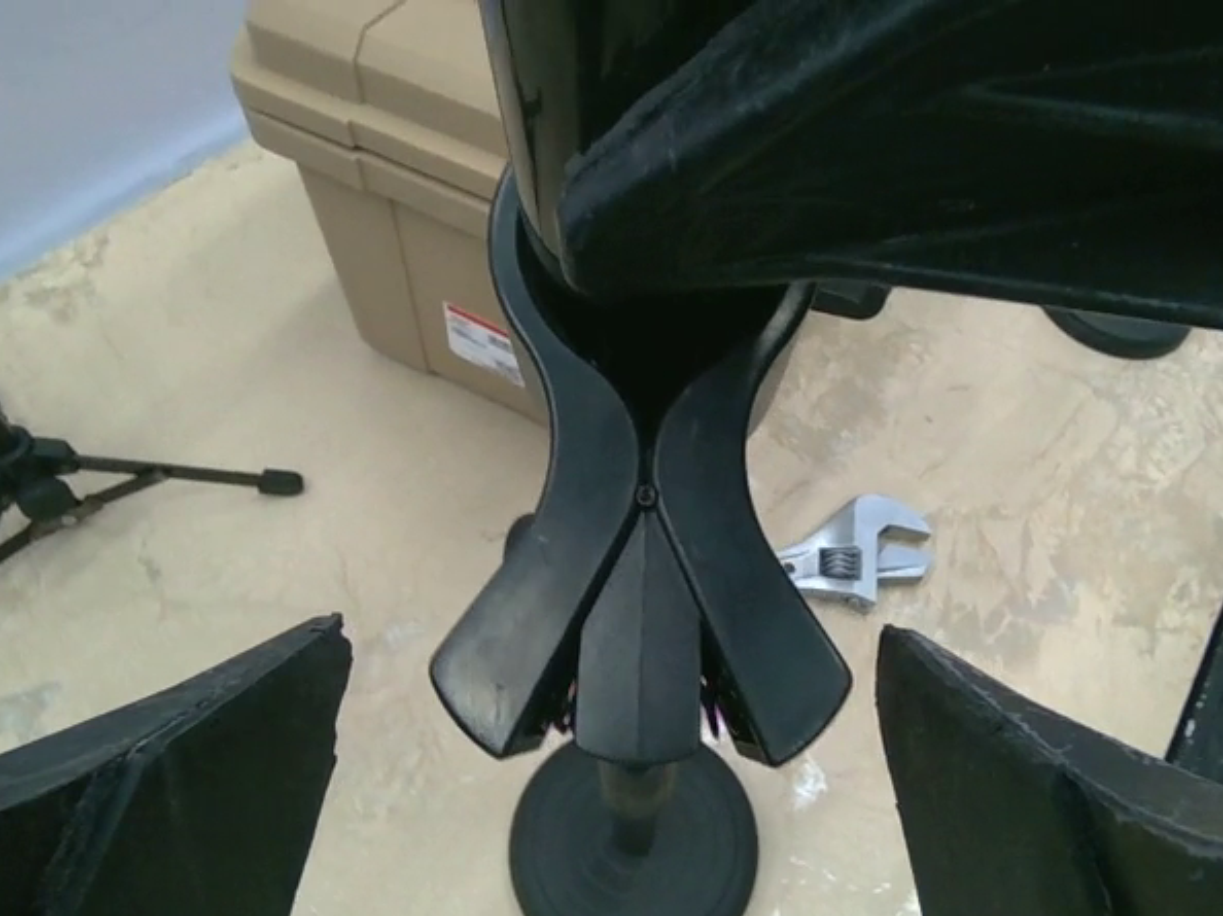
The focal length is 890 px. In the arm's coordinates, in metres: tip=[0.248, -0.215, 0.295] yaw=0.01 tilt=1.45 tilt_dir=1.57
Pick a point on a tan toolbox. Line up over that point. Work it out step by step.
Tan toolbox: at (365, 87)
Spot straight below the gripper: (612, 646)
Offset right in the picture ≈ -0.107 m
Offset up in the picture ≈ 0.276 m
Picture right, in the arm's axes = (cos(yaw), sin(yaw)) = (cos(0.01), sin(0.01)) = (1.000, 0.010)
Picture up, in the arm's axes = (-sin(yaw), cos(yaw)) = (-0.010, 1.000)
Move = offset right · picture right + offset up · picture up = -0.107 · (1.000, 0.010) + 0.276 · (-0.010, 1.000) = (-0.110, 0.275) m
Target = tip + move = (0.248, -0.215) + (-0.110, 0.275) = (0.138, 0.060) m
Distance to move = √((-0.110)² + 0.275²) = 0.296 m
Lined up already (within 0.02 m)? 0.296 ≥ 0.02, so no
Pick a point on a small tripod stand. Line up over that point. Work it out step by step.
Small tripod stand: at (25, 462)
Spot straight below the gripper: (612, 646)
Offset right in the picture ≈ -0.271 m
Offset up in the picture ≈ 0.181 m
Picture right, in the arm's axes = (cos(yaw), sin(yaw)) = (cos(0.01), sin(0.01)) = (1.000, 0.010)
Picture up, in the arm's axes = (-sin(yaw), cos(yaw)) = (-0.010, 1.000)
Move = offset right · picture right + offset up · picture up = -0.271 · (1.000, 0.010) + 0.181 · (-0.010, 1.000) = (-0.273, 0.178) m
Target = tip + move = (0.248, -0.215) + (-0.273, 0.178) = (-0.025, -0.037) m
Distance to move = √((-0.273)² + 0.178²) = 0.326 m
Lined up already (within 0.02 m)? 0.326 ≥ 0.02, so no
